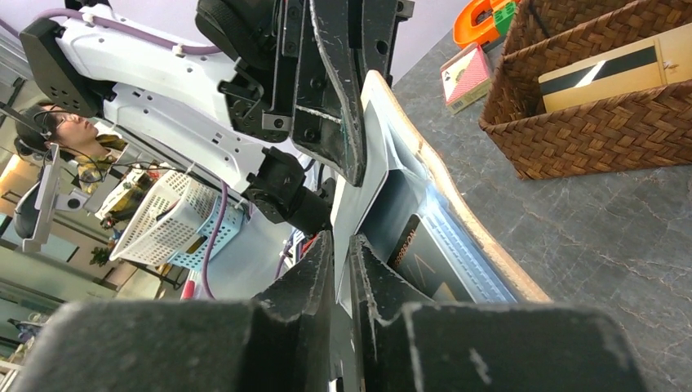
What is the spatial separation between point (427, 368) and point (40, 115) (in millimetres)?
943

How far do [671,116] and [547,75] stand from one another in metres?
0.116

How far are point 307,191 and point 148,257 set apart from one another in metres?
0.560

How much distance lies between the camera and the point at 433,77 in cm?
59.3

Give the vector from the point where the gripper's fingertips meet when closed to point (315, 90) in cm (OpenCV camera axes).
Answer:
(-1.5, -7.9, 5.7)

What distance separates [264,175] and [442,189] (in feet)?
1.307

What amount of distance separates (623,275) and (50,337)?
302mm

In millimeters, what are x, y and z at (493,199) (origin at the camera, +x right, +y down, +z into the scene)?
(151, 3, 356)

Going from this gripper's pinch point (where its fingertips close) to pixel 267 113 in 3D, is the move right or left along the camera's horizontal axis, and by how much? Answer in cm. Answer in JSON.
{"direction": "left", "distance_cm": 4.7}

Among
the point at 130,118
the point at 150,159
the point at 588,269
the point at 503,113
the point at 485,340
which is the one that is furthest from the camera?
the point at 150,159

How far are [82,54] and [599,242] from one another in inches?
19.28

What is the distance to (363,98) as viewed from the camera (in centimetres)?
16.4

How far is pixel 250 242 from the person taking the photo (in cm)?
77.6

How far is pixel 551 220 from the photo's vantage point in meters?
0.298

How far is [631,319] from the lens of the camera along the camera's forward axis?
22.2cm

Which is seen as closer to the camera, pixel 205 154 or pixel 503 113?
pixel 503 113

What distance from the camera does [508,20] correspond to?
0.477 meters

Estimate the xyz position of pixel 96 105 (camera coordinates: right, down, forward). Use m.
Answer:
(-0.288, -0.106, 0.407)

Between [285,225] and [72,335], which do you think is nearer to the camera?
[72,335]

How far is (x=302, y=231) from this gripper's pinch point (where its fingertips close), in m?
0.414

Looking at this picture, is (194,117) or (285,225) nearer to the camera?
(194,117)

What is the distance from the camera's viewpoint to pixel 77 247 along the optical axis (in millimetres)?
4286

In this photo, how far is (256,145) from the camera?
490mm

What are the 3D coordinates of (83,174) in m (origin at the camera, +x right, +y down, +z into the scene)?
(-0.592, -0.052, 0.794)

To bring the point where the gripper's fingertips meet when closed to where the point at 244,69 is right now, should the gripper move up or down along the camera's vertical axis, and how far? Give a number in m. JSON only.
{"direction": "up", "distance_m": 0.126}

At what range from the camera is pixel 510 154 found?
318mm

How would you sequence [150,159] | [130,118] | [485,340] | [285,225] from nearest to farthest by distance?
[485,340] < [130,118] < [285,225] < [150,159]
